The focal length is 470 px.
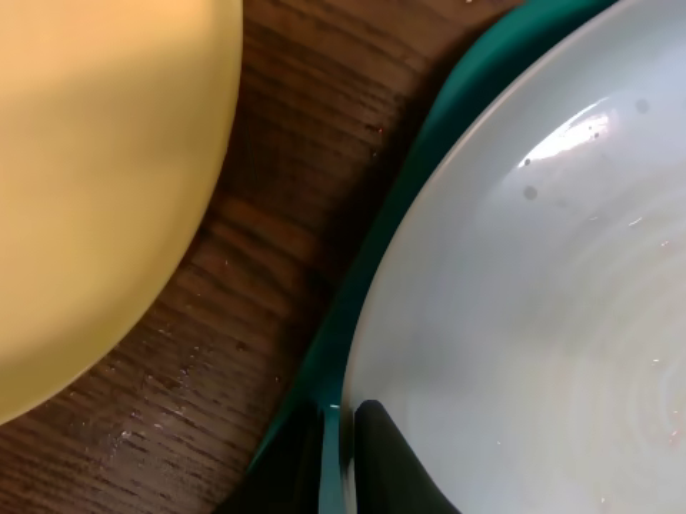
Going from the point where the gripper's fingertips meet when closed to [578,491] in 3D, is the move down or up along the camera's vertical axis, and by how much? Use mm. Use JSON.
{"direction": "down", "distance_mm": 25}

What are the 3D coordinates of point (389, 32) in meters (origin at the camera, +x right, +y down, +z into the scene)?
(0.011, -0.054, 0.111)

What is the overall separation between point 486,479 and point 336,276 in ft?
0.202

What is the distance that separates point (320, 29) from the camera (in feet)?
0.364

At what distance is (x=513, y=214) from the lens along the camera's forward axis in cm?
10.3

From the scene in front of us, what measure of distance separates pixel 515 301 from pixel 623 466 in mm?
55

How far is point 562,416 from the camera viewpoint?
11.3cm

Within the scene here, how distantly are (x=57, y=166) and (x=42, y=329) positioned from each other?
0.040 metres

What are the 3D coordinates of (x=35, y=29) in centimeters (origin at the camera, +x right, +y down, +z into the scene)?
(-7.2, -5.4, 10.7)

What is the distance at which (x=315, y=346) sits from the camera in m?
0.118

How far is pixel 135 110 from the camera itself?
10.9cm

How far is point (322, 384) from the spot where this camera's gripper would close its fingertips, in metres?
0.017

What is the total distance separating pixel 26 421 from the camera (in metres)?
0.120

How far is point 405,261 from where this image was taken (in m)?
0.102

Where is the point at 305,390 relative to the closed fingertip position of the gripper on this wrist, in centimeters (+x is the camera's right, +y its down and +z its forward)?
(-0.8, -0.1, 2.0)

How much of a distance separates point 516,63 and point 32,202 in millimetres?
119

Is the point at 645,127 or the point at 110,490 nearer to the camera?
the point at 645,127

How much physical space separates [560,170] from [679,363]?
6.0cm

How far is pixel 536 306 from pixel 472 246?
22 millimetres

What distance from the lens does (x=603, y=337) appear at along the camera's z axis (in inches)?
4.39

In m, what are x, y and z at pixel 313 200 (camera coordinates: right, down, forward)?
(-0.007, -0.014, 0.116)

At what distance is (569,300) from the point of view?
0.108 m

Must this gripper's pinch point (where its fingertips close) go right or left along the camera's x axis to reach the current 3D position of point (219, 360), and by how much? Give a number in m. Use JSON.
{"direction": "left", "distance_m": 0.030}
